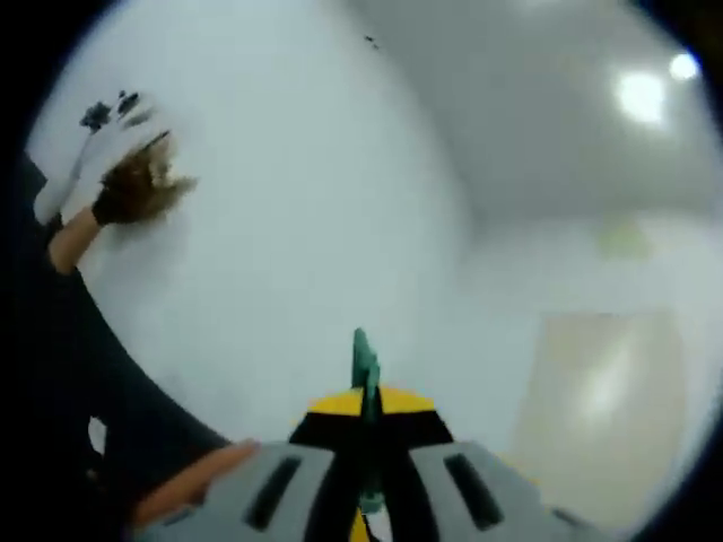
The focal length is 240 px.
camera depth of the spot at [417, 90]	111.2 centimetres
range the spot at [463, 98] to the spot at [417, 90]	29.1 centimetres
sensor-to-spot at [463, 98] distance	101.3 centimetres
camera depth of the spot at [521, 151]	104.1 centimetres
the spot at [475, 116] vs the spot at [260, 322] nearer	the spot at [260, 322]
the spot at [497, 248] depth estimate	116.1 centimetres
